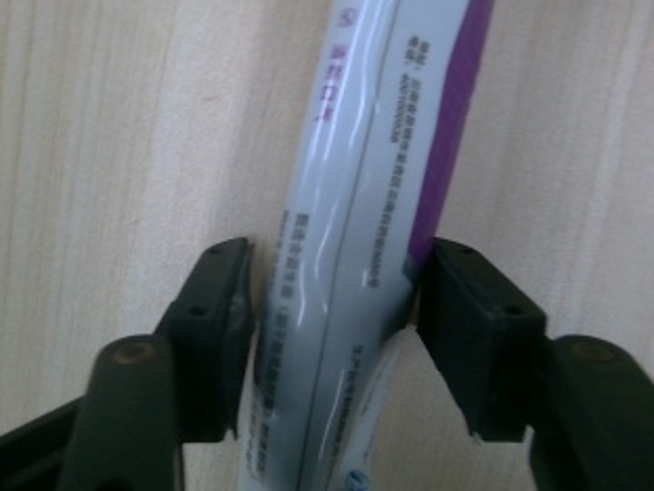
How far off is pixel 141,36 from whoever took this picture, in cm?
About 10.3cm from the camera.
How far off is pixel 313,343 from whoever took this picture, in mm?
86mm.
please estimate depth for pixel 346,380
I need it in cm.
Somewhere near 8.8cm.
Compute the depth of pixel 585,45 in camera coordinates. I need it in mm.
Looks like 111mm.
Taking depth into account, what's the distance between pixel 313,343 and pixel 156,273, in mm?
My estimate is 46mm.
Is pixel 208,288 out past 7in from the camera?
Nope.
